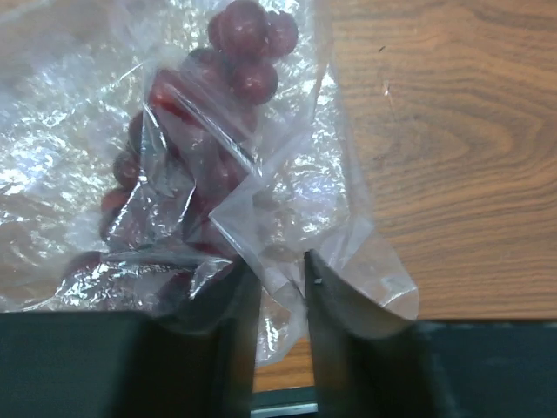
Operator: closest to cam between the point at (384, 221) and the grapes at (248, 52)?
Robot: grapes at (248, 52)
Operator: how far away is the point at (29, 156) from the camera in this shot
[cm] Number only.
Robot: 17.4
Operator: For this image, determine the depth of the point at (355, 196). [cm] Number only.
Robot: 20.2
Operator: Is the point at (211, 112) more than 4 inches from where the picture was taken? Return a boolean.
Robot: True
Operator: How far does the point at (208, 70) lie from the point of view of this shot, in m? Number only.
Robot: 0.161
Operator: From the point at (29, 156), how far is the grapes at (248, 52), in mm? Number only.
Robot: 124
